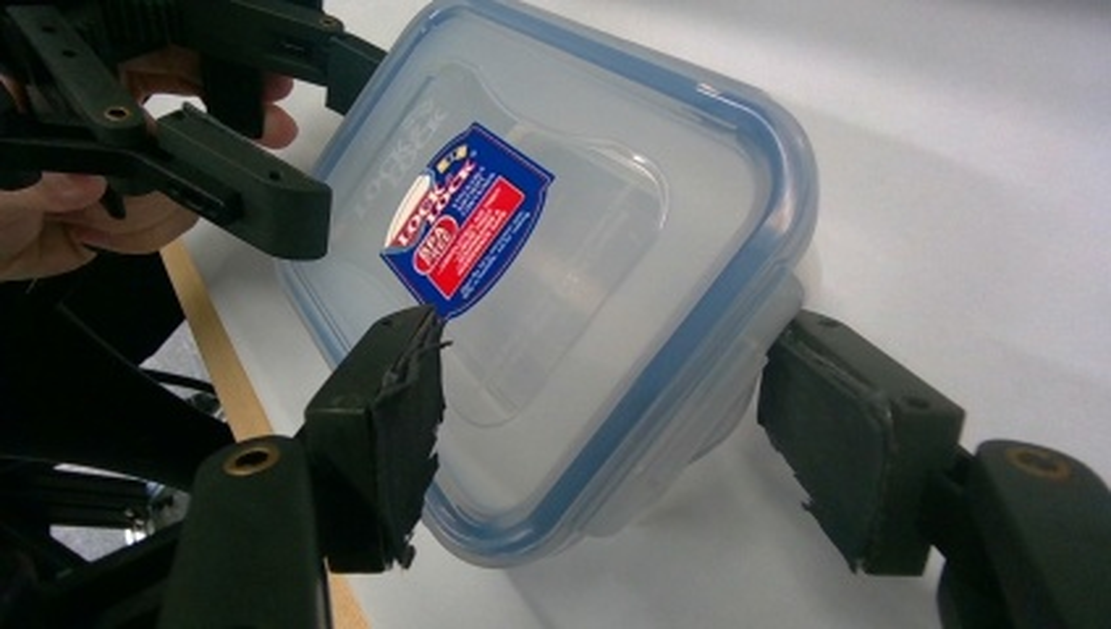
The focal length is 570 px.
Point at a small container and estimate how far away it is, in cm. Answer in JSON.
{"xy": [572, 182], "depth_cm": 9.6}
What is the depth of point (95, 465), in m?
0.409
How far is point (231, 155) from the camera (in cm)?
12.6
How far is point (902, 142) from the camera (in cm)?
13.5
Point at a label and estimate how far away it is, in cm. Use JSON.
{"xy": [467, 213], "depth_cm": 10.5}
